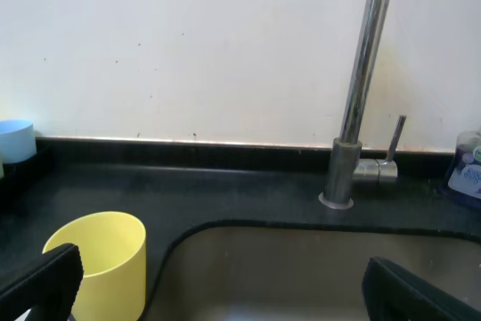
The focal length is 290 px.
The left-right offset of the yellow cup near <99, 259> with respect to the end effector is twelve centimetres to the left.
Projected onto the approach axis, the distance from the fingertips to the yellow cup near <99, 259> comes to twelve centimetres.
Ignoring sideways offset, the tap near <357, 106> is ahead of the fingertips along the gripper's axis by thirty-one centimetres.
The arm's lateral step to align the jaws with the tap near <357, 106> is seventeen centimetres to the right.
